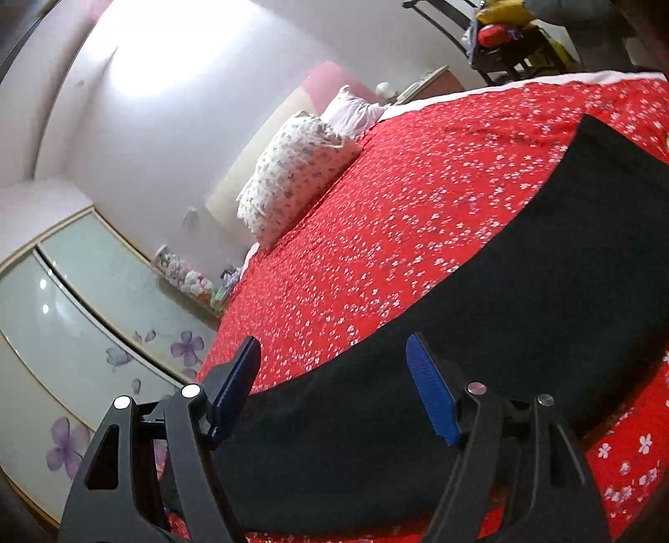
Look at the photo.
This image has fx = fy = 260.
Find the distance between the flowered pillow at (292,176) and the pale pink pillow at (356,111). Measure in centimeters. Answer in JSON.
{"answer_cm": 67.7}
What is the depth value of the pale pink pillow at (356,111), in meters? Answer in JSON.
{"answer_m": 1.351}
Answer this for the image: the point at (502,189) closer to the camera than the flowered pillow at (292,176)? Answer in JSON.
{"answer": true}
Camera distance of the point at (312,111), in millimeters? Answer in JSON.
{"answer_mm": 1520}
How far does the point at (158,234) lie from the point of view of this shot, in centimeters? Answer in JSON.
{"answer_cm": 205.7}
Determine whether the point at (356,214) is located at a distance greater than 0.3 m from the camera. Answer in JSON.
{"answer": true}
